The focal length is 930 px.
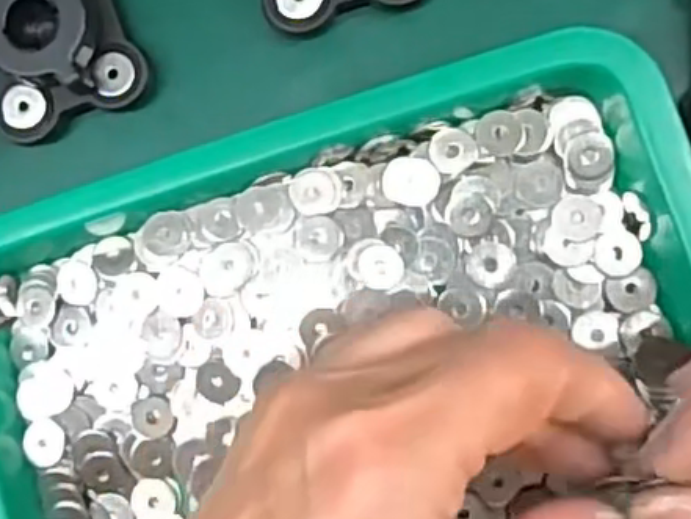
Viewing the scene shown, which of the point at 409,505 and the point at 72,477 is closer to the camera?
the point at 409,505

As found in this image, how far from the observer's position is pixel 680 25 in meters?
0.278

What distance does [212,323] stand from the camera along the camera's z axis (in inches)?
10.90

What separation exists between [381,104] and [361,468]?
0.120 metres

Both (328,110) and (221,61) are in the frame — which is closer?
(328,110)

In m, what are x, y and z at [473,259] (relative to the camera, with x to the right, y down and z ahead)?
(0.036, -0.001, 0.277)

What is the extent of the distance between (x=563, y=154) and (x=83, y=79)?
141 millimetres

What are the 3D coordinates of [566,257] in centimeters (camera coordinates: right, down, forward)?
(6.1, -0.1, 27.7)

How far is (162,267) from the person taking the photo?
0.278m

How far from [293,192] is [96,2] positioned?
0.281 feet

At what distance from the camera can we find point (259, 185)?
0.274 m

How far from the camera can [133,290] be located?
27.8 centimetres

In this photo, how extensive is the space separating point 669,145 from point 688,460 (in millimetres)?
88

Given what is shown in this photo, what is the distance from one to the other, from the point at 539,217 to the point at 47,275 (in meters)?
0.148

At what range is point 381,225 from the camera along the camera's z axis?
275 millimetres

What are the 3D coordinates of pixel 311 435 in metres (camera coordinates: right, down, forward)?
(-0.007, 0.034, 0.185)

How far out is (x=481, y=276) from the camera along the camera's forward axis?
27.7cm

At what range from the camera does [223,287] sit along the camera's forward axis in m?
0.276

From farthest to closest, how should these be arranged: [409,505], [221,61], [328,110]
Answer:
[221,61] > [328,110] > [409,505]

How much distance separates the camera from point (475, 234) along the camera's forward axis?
0.908 feet

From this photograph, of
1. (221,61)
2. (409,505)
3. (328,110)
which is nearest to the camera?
(409,505)

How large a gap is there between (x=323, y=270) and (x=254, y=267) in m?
0.020
